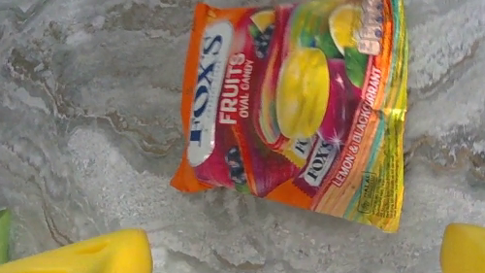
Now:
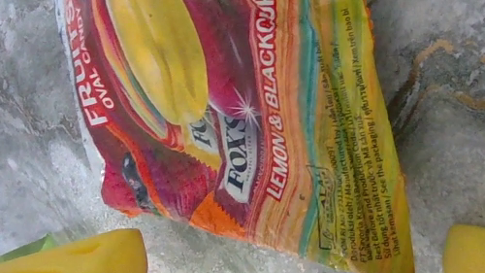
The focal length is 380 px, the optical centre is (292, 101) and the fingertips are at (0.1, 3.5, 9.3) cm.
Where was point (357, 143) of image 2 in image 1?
[390, 166]
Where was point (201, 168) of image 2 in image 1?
[289, 164]
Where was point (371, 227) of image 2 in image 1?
[387, 203]
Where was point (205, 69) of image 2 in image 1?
[323, 115]
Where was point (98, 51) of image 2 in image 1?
[256, 86]
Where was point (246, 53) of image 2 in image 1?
[350, 116]
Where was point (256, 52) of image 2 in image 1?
[357, 117]
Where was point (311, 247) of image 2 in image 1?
[353, 210]
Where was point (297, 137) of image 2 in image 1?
[363, 158]
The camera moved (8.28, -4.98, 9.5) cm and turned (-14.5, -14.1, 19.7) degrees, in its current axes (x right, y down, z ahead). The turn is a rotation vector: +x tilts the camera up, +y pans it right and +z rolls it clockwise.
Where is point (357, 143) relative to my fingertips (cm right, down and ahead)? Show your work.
Match in image 1: (390, 166)
Lens distortion: small
Without the rotation = (390, 166) rotated by (14.5, 14.1, -19.7) degrees = (499, 14)
Parallax in x = 499 - 357 = 142 px
Pixels from centre = 499 - 292 = 207 px
Depth = (focal length * move right - pixels from centre * move ahead) / parallax = (380 * 8.28 - 207 * 9.5) / 142 = (3146.4 - 1966.5) / 142 = 1179.9 / 142 = 8.3 cm
Right of the camera = (x - centre x) * depth / focal length = (357 - 292) * 8.3 / 380 = 1.4 cm
Down from the camera = (y - centre y) * depth / focal length = (143 - 101) * 8.3 / 380 = 0.9 cm
From the fingertips = (right, down, depth) - fingertips = (1.4, 0.9, 8.3) - (0.1, 3.5, 9.3) = (1.3, -2.6, -1.0) cm
Would the fingertips close on that exact spot? no
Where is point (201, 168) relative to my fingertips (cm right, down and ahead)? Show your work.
Match in image 1: (289, 164)
Lens distortion: small
Without the rotation = (289, 164) rotated by (14.5, 14.1, -19.7) degrees = (388, 50)
Parallax in x = 388 - 201 = 187 px
Pixels from centre = 388 - 292 = 96 px
Depth = (focal length * move right - pixels from centre * move ahead) / parallax = (380 * 8.28 - 96 * 9.5) / 187 = (3146.4 - 912) / 187 = 2234.4 / 187 = 11.9 cm
Right of the camera = (x - centre x) * depth / focal length = (201 - 292) * 11.9 / 380 = -2.8 cm
Down from the camera = (y - centre y) * depth / focal length = (168 - 101) * 11.9 / 380 = 2.1 cm
From the fingertips = (right, down, depth) - fingertips = (-2.8, 2.1, 11.9) - (0.1, 3.5, 9.3) = (-2.9, -1.4, 2.6) cm
Would the fingertips close on that exact spot? no
